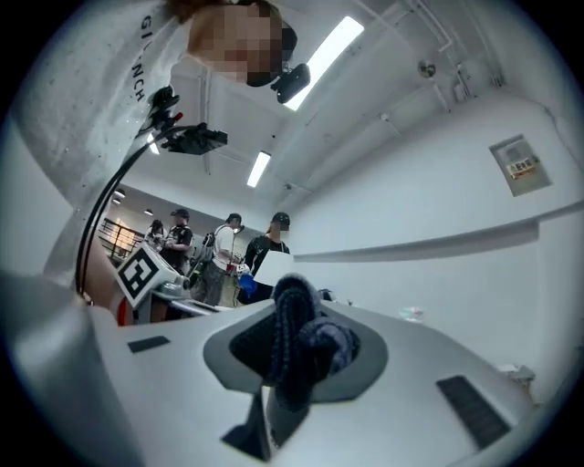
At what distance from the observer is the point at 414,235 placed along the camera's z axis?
1.233 metres

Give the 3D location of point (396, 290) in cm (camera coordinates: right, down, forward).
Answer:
(114.3, 66.8, 129.4)

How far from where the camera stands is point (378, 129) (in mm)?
1684

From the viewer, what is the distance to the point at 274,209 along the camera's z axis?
4927mm

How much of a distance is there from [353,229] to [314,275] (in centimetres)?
126.1

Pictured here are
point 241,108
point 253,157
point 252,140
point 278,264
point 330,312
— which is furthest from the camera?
point 253,157

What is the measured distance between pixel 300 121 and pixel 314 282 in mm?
3044

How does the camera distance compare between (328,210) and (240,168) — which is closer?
(328,210)

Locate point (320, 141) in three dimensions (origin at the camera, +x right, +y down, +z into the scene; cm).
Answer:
(48.8, -178.5, 241.8)

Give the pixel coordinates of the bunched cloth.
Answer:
(297, 351)

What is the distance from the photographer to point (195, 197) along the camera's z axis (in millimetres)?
3685

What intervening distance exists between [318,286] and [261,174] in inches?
106.17

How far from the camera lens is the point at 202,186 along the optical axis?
12.349 ft

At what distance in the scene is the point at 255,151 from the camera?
302.0cm

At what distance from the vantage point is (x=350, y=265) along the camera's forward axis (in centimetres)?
201.4

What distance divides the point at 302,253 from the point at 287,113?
292.5cm

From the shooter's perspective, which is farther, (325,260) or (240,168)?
(240,168)

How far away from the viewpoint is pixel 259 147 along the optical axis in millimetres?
2872
